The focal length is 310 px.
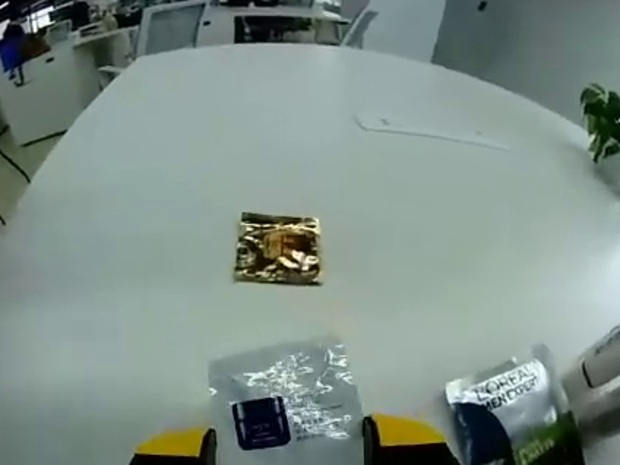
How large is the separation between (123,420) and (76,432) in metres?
0.036

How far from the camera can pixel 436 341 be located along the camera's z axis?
19.0cm

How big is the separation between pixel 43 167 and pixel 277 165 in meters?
0.326

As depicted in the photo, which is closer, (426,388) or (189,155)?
(426,388)

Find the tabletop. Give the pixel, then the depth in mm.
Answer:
(136, 206), 251 mm

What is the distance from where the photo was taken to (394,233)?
0.259 meters

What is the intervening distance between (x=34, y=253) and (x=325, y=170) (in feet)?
0.982

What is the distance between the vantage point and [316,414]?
0.366 ft

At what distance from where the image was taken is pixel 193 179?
28.4cm

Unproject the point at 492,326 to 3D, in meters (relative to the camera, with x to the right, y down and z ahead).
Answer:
(0.144, 0.067, 0.203)

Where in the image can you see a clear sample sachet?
(282, 410)

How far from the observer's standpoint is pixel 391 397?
160 millimetres

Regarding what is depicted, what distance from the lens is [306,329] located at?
0.614 ft

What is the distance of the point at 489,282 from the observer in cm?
23.4

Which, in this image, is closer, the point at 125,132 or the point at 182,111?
the point at 125,132

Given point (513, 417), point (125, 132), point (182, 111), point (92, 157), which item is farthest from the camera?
point (182, 111)

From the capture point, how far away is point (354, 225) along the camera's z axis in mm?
259

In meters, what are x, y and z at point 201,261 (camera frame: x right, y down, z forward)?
(-0.080, 0.020, 0.216)

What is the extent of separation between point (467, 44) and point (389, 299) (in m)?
3.547
